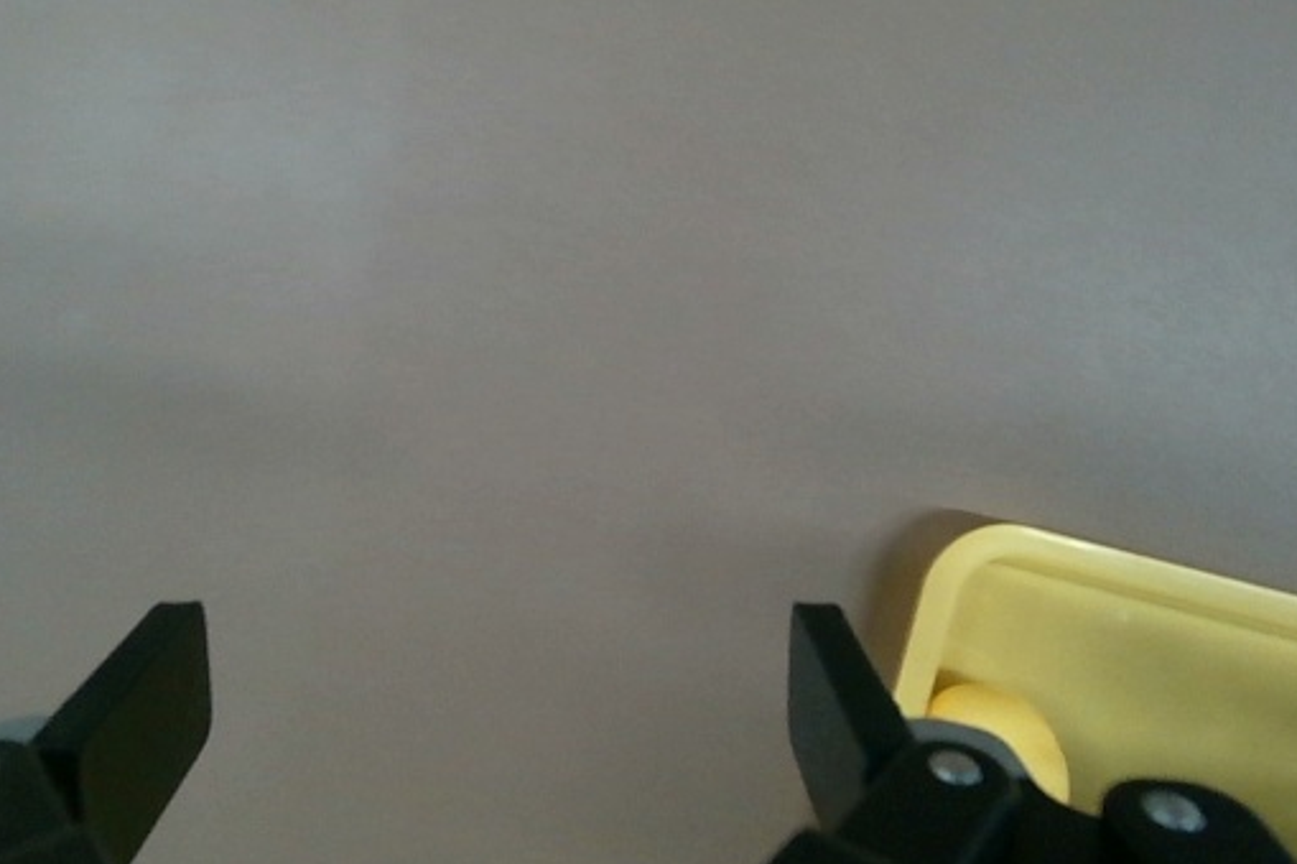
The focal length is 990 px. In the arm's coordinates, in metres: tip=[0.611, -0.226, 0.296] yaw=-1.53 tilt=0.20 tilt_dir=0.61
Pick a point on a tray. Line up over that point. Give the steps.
Tray: pixel (1193, 615)
Spot straight below the gripper: (613, 478)
Gap right in the picture ≈ 0.255 m
Gap up in the picture ≈ -0.062 m
Picture right, in the arm's axes = (cos(yaw), sin(yaw)) = (cos(-1.53), sin(-1.53)) = (0.041, -0.999)
Picture up, in the arm's axes = (-sin(yaw), cos(yaw)) = (0.999, 0.041)
Move = gap right * picture right + gap up * picture up = 0.255 * (0.041, -0.999) + (-0.062) * (0.999, 0.041) = (-0.051, -0.257) m
New position = tip + move = (0.611, -0.226) + (-0.051, -0.257) = (0.560, -0.483) m
Distance to move = sqrt((-0.051)^2 + (-0.257)^2) = 0.262 m
Already lined up (within 0.02 m)? 0.262 >= 0.02, so no
